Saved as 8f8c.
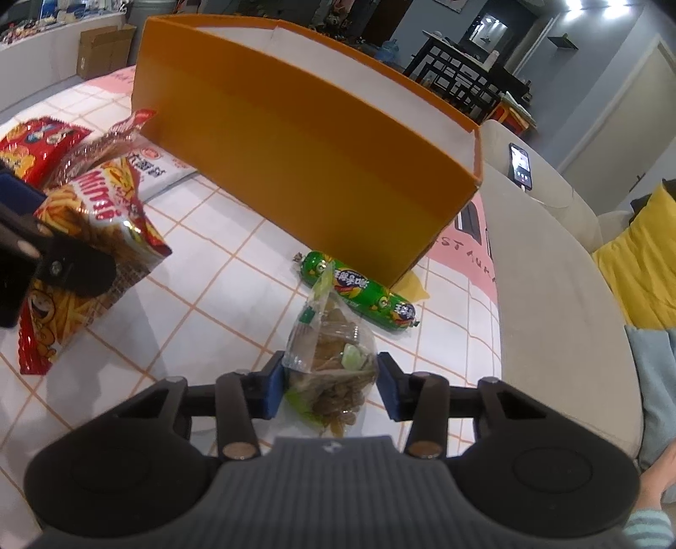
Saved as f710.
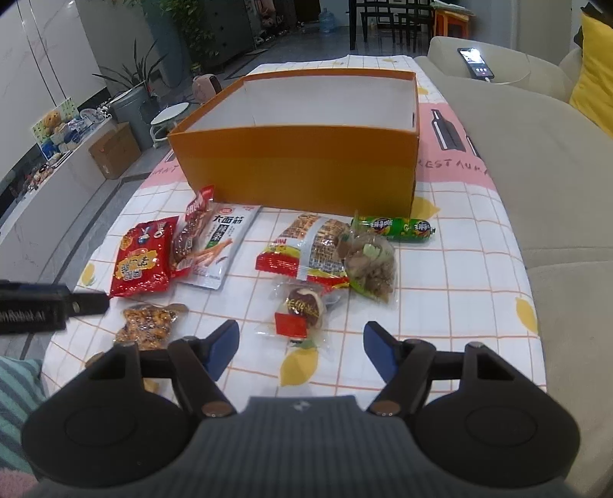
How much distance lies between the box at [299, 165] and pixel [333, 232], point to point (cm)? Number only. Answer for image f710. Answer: 9.0
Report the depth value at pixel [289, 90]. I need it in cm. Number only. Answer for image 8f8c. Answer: 16.3
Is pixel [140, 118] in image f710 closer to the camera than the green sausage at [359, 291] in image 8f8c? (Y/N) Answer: N
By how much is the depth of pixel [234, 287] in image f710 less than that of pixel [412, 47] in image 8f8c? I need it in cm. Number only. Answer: 331.3
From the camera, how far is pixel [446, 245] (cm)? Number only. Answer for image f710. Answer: 28.0
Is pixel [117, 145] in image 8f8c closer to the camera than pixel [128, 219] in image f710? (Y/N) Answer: Y
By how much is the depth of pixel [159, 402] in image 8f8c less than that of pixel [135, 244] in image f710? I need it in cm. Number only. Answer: 24.5
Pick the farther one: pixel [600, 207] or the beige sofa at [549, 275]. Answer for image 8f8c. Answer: pixel [600, 207]
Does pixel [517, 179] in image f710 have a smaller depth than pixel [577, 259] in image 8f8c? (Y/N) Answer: Y
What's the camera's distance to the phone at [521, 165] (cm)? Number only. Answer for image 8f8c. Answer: 75.0
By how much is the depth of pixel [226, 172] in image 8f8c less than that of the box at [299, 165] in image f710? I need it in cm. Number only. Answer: 6.6
